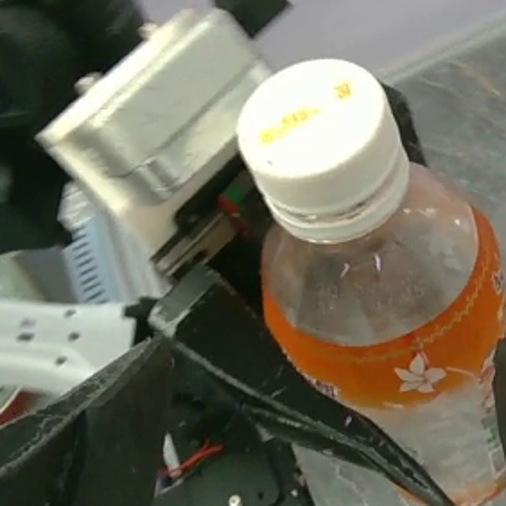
Q: Is it false that the orange bottle @ (386, 296) sits left of the photo's centre?
A. no
B. yes
A: B. yes
Q: A horizontal line sweeps up the photo from the bottom edge. Which of the orange bottle @ (386, 296) or the white cap @ (318, 139) does it touch first?
A. the white cap
B. the orange bottle
A: B. the orange bottle
